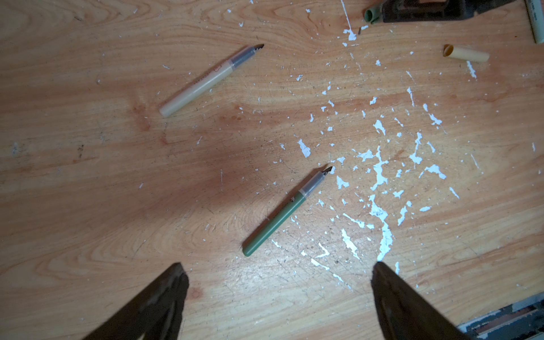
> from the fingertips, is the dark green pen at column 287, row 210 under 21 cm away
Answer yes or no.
yes
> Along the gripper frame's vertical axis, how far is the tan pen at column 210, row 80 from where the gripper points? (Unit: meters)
0.073 up
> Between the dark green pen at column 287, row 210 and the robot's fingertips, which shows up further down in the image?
the robot's fingertips
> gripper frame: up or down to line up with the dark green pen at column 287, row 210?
down
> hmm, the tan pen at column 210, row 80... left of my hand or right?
left
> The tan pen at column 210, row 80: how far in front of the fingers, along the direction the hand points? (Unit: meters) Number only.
0.140
